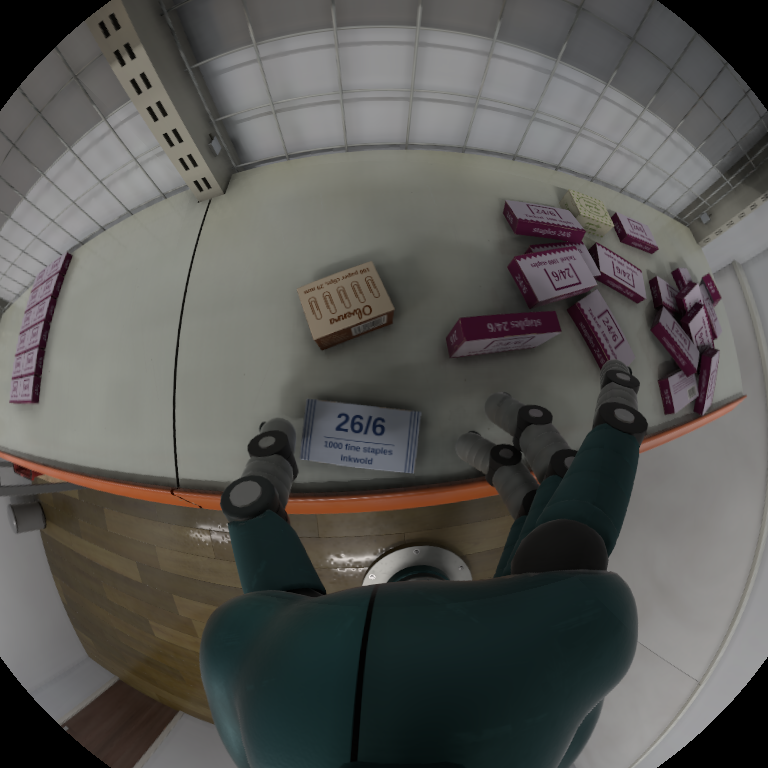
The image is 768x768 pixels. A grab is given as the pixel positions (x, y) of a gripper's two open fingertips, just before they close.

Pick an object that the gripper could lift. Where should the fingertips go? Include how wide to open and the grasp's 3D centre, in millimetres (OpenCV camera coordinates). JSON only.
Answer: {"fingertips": [[520, 243], [577, 327]], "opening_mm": 78, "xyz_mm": [125, -76, 180]}

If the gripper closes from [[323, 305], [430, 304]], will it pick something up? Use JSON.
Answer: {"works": false, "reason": "finger_hits_object"}

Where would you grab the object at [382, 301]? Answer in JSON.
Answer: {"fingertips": [[300, 331], [397, 299]]}

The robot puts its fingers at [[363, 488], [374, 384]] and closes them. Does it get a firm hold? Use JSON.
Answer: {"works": true}

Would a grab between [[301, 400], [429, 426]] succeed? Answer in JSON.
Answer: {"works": true}

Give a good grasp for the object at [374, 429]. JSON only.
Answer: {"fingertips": [[355, 483], [367, 387]]}

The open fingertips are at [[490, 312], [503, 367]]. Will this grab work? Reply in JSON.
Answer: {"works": true}

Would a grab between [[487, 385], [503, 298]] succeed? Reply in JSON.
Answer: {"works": true}

